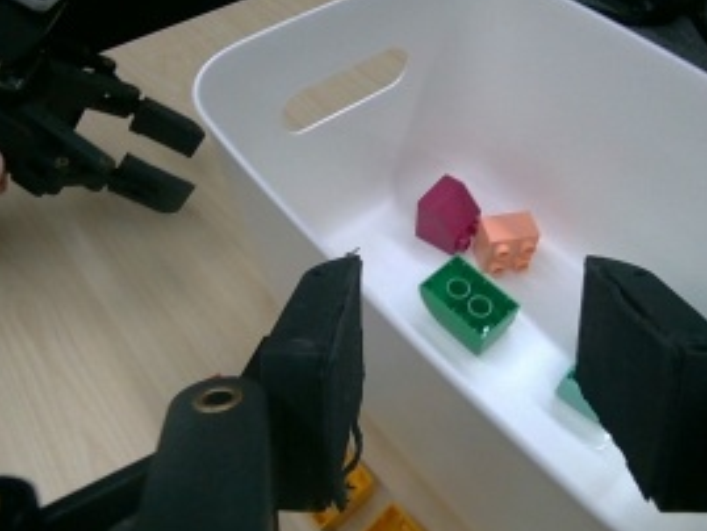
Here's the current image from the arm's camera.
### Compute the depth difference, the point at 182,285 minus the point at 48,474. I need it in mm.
62

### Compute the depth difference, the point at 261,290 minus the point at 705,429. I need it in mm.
288

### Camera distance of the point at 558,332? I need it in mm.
321

